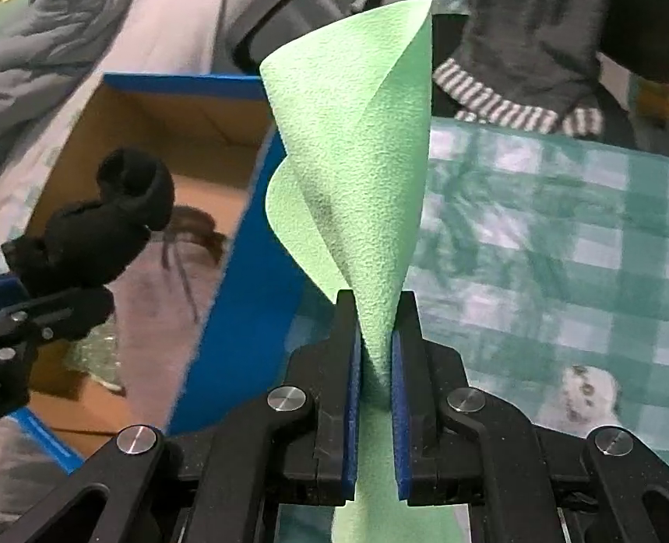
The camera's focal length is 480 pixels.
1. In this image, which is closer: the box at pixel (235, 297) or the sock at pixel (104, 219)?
sock
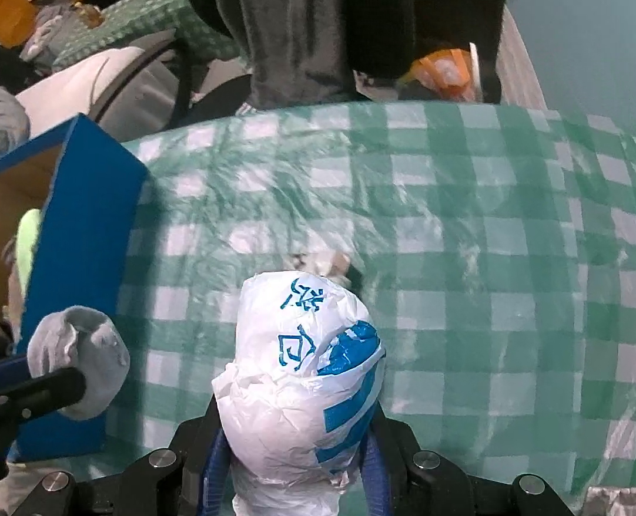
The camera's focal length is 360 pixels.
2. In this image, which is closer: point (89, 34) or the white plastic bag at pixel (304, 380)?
white plastic bag at pixel (304, 380)
